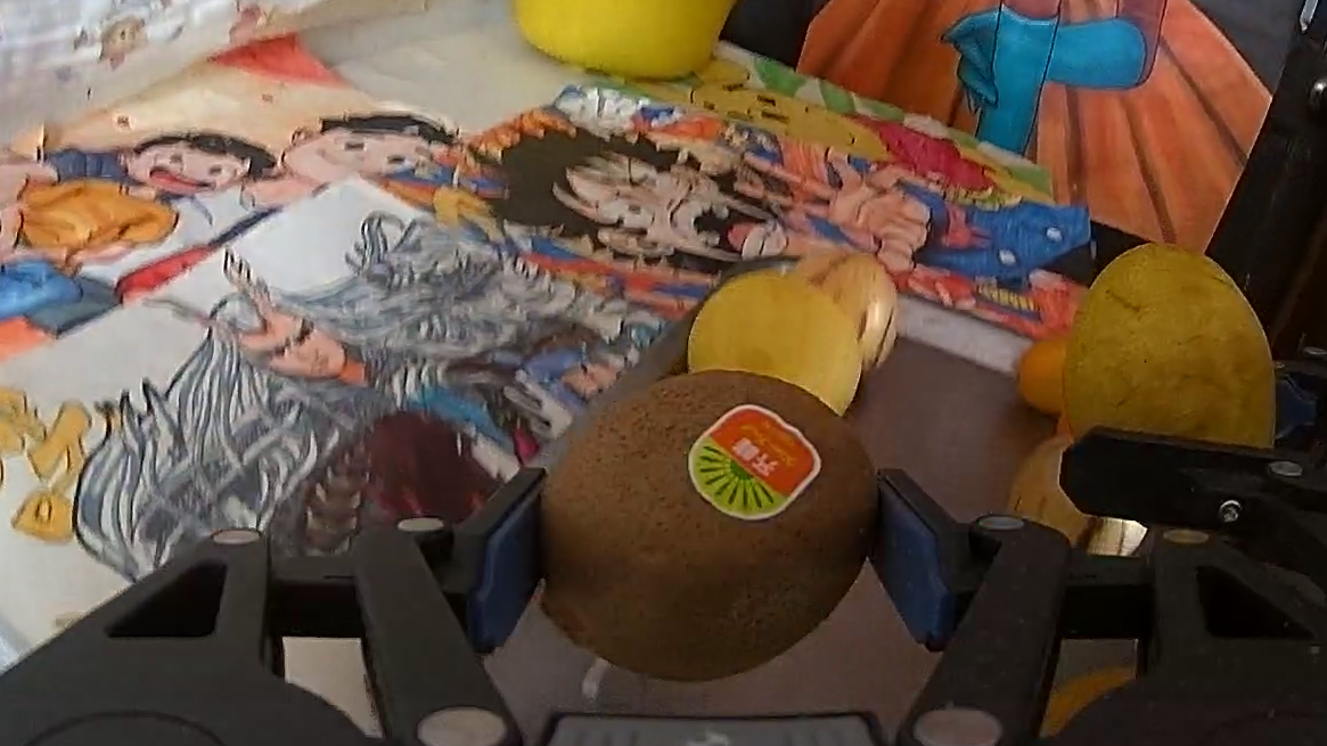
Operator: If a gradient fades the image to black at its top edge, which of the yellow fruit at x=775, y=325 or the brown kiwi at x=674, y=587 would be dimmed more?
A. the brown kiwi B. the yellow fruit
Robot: B. the yellow fruit
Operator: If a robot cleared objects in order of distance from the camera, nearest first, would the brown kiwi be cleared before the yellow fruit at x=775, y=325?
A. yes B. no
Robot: A. yes
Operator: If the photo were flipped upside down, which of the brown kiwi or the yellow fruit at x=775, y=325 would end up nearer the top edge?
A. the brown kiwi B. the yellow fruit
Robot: A. the brown kiwi
